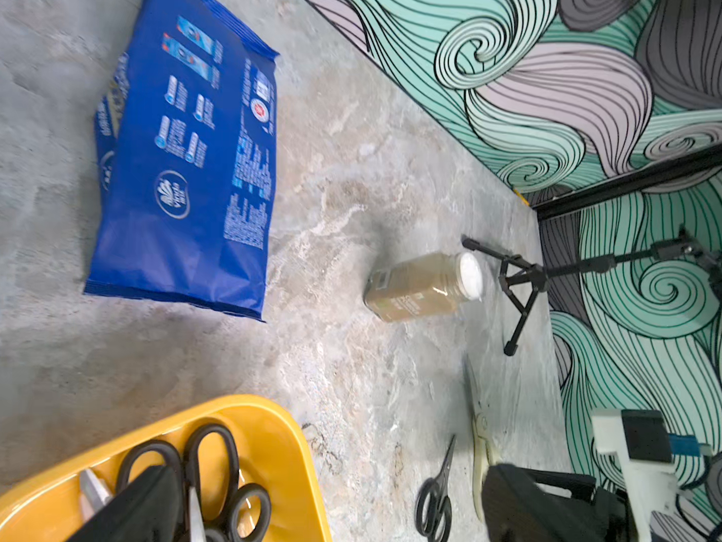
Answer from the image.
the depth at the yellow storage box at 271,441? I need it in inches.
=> approximately 8.0in
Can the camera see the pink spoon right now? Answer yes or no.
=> no
